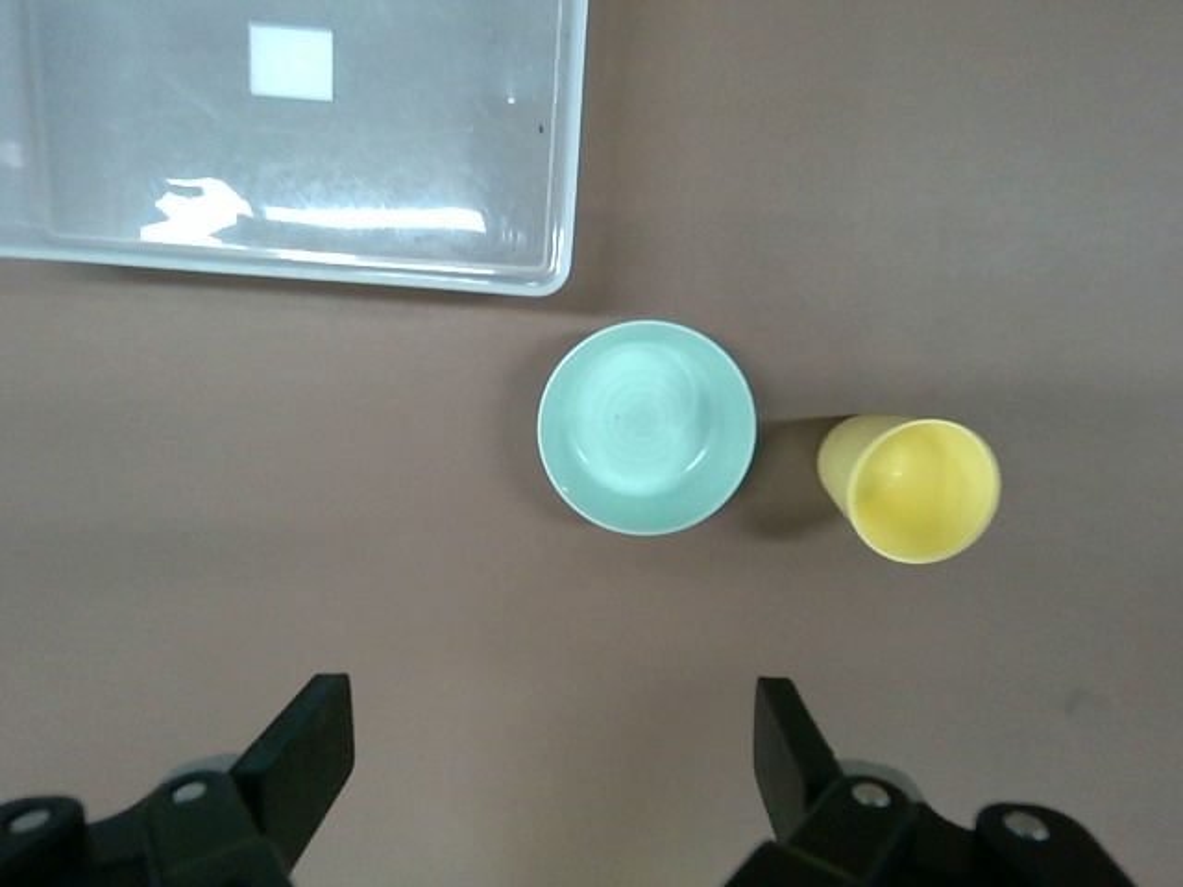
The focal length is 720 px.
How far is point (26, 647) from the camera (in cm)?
45.6
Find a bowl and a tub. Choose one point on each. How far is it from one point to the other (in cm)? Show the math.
Bowl: at (646, 427), depth ≈ 43.7 cm
Tub: at (370, 259), depth ≈ 41.6 cm
Difference across the image ≈ 18.8 cm
Depth difference = 43.7 - 41.6 = 2.1 cm
Total distance = √(difference across the image² + depth difference²) = √(18.8² + 2.1²) = 18.9 cm
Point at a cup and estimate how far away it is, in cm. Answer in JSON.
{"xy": [910, 492], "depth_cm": 41.8}
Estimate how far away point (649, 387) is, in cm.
43.2
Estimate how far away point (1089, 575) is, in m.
0.463
